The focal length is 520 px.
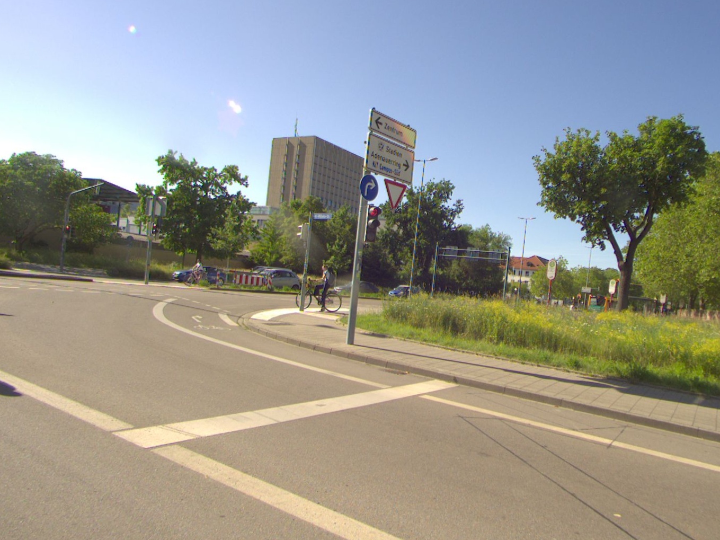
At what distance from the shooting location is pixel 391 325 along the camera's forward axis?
15332 millimetres

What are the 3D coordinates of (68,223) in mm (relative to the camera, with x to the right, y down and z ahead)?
(-21755, -3238, 41811)

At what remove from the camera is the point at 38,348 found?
27.2ft

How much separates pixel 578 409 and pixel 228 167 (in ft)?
176

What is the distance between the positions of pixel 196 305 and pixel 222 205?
40.8 m

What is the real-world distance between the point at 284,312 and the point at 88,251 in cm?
3970

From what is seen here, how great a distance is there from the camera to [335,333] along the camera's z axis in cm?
1428

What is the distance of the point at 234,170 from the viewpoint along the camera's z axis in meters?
56.9

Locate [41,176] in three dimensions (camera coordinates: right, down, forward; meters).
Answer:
(-23.60, -6.61, 41.90)

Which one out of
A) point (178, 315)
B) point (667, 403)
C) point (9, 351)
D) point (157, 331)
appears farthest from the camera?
point (178, 315)

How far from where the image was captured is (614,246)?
84.4 feet

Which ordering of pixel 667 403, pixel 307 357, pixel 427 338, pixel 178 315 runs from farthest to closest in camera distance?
1. pixel 178 315
2. pixel 427 338
3. pixel 307 357
4. pixel 667 403

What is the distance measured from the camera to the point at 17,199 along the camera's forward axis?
134 feet

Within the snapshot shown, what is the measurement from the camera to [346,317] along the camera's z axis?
58.3ft

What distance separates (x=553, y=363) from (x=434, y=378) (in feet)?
11.4

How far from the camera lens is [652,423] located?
743cm

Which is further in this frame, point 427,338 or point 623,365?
point 427,338

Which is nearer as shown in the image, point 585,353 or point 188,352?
point 188,352

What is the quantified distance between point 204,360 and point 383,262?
7160 cm

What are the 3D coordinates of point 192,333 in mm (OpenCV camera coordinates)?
(-3796, 1402, 12304)

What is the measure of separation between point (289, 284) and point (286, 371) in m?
29.7

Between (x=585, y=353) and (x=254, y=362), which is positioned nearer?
(x=254, y=362)

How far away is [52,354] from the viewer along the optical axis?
8.05 meters
